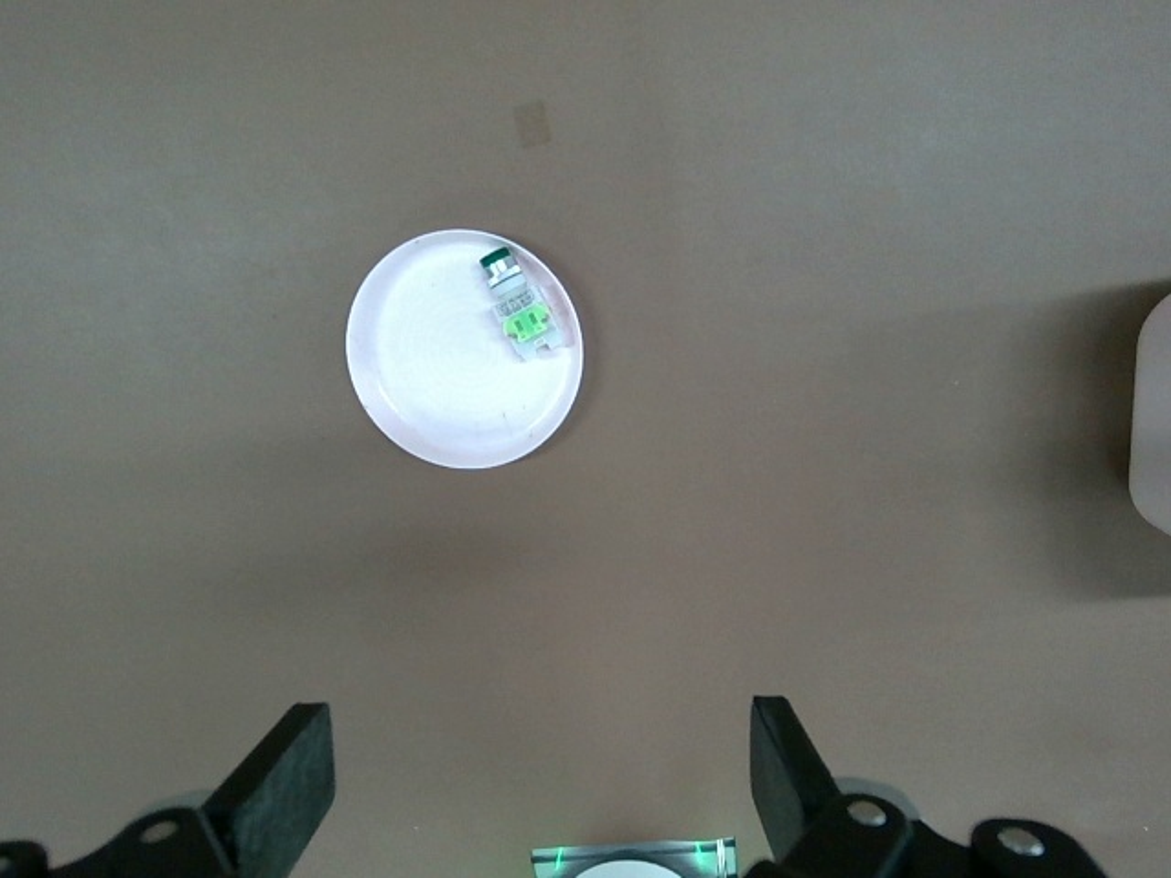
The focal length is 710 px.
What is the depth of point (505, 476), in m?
0.587
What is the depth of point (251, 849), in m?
0.114
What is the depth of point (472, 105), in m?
0.521
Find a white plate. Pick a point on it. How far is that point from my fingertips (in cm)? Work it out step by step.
Where the fingertips would meet: at (546, 714), depth ≈ 16.4 cm
White plate: at (441, 379), depth ≈ 57.0 cm
Ahead = object depth − fingertip depth = 57.0 − 16.4 = 40.6 cm
Right of the fingertips ≈ -11.0 cm
Down from the fingertips ≈ -11.6 cm
Total distance = √(ahead² + right² + down²) = √(40.6² + (-11.0)² + (-11.6)²) = 43.6 cm
